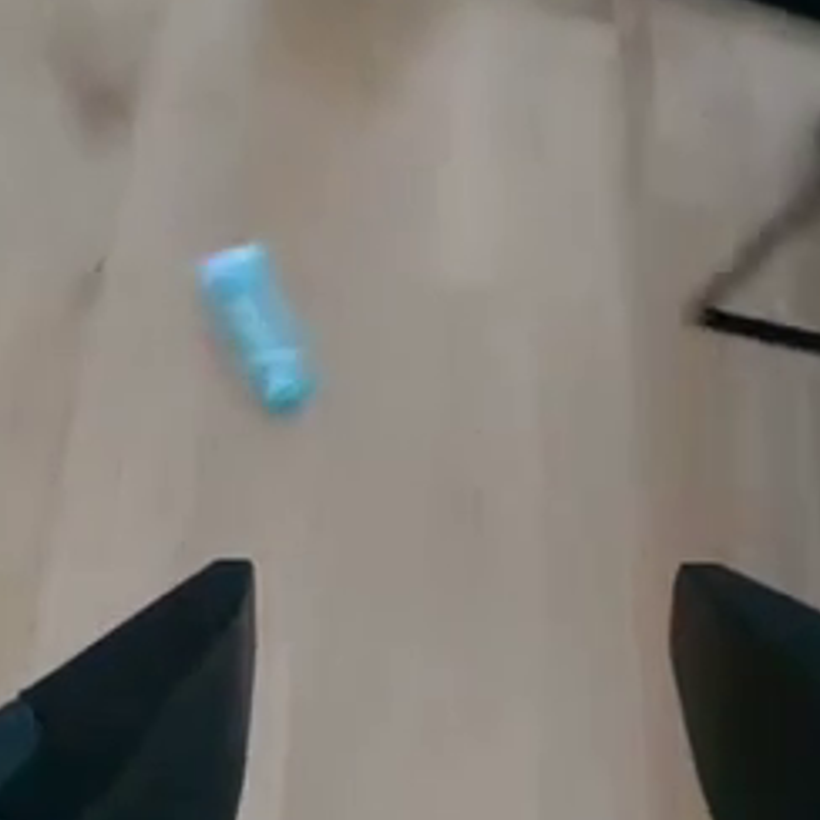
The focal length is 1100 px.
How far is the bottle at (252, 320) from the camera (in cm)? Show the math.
Real size ≈ 7.1 cm
Endpoints: (222, 253), (293, 413)
Size in the image = √((293 − 222)² + (413 − 253)²) = 175 px
Distance from the camera = focal length × real size ÷ size in the image = 1100 × 7.1 ÷ 175 = 44.6 cm
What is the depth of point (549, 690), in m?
0.417
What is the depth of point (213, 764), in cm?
9.1
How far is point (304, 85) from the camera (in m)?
0.515
